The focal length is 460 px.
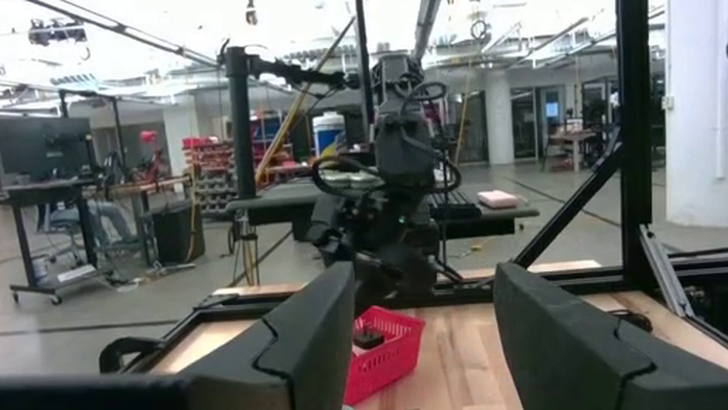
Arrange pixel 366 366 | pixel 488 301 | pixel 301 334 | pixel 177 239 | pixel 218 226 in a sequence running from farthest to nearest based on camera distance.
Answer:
pixel 218 226 → pixel 177 239 → pixel 488 301 → pixel 366 366 → pixel 301 334

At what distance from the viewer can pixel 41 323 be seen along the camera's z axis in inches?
104.76

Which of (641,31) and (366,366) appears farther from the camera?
(641,31)

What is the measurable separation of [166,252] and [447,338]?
3.331m

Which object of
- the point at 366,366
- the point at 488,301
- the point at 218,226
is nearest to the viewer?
the point at 366,366

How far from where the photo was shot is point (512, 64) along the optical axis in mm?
4290

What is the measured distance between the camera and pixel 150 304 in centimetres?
279.9

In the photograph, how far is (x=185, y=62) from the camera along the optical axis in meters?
4.384

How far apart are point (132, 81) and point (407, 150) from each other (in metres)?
4.643

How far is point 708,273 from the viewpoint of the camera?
2.148 ft

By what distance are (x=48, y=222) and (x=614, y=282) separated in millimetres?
3848

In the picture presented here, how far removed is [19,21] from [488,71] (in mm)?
4196

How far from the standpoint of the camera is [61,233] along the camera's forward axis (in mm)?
3679

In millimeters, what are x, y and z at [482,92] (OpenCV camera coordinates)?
(1122, -1057, 4256)

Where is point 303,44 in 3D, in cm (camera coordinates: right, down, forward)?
(-56.0, -149.4, 427.8)

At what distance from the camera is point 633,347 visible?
6.4 centimetres

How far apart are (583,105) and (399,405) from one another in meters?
4.429

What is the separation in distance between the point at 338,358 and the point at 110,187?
3.972 m

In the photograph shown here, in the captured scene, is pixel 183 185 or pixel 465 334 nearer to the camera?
pixel 465 334

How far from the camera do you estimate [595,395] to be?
0.208 feet

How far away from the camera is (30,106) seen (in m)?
4.468

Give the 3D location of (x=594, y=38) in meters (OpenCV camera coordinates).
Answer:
(2.156, -1.552, 4.150)

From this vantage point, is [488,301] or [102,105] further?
[102,105]
